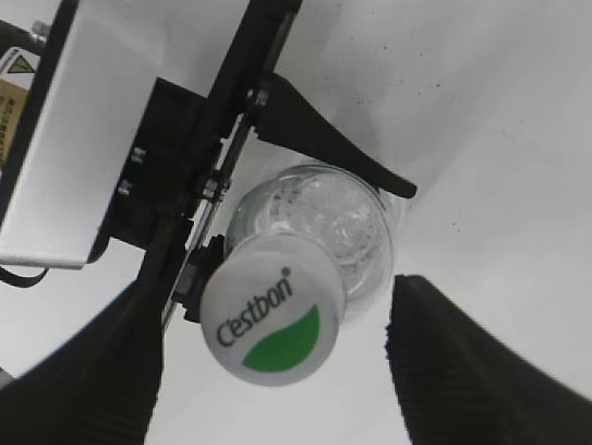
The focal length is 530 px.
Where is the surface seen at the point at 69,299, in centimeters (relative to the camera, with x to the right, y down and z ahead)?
(-13.4, 4.6, 31.7)

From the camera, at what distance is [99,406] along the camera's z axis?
83 mm

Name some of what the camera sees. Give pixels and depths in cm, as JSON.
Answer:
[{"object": "cap", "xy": [273, 320], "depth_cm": 10.6}]

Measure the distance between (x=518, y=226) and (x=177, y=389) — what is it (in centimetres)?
20.5

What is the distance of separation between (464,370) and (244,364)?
44mm

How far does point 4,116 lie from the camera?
17.5cm

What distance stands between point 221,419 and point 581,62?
25.9 centimetres

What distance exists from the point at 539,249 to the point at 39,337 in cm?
28.4

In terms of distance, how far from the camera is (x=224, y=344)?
0.356 feet

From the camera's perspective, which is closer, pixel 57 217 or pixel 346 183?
pixel 57 217

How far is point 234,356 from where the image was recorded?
0.108 m

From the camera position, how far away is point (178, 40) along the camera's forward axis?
0.927 ft

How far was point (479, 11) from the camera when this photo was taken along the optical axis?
0.251 m

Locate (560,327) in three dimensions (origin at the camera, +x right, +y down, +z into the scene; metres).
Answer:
(0.127, 0.050, 0.264)

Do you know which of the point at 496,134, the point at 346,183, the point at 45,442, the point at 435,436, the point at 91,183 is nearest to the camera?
the point at 45,442

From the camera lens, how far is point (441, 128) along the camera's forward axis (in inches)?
10.32

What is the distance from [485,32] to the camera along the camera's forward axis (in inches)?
9.92

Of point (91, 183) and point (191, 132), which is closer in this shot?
point (91, 183)
